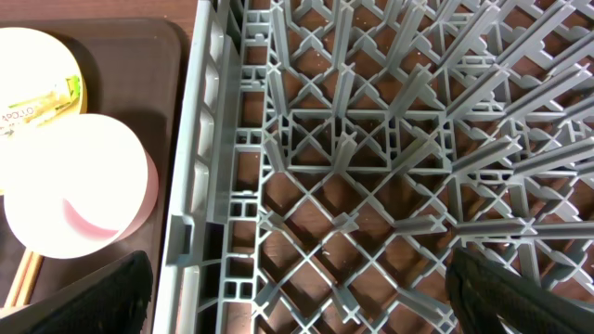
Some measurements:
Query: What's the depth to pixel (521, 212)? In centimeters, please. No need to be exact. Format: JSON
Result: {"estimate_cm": 26}
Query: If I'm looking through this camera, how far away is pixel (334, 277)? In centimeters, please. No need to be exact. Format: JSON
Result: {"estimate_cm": 27}
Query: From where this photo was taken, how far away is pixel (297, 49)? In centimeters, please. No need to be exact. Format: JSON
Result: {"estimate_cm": 30}
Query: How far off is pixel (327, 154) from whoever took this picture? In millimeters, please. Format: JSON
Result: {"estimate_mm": 276}
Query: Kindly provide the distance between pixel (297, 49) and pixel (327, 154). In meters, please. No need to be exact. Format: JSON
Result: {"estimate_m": 0.11}
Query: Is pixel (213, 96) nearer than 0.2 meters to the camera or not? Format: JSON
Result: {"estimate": false}
